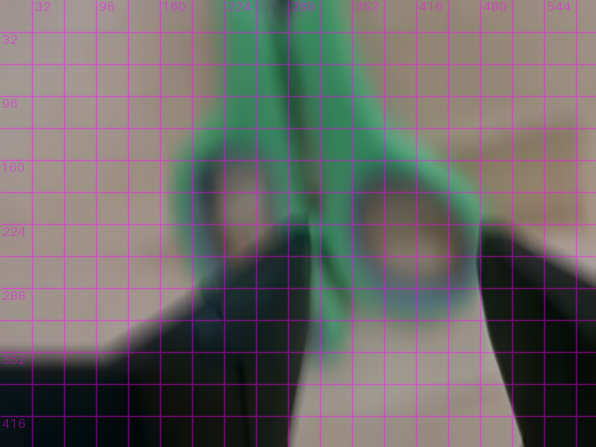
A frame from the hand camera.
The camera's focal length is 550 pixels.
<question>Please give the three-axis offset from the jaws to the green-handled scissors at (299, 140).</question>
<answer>Left by 0.023m, up by 0.016m, forward by 0.025m.</answer>
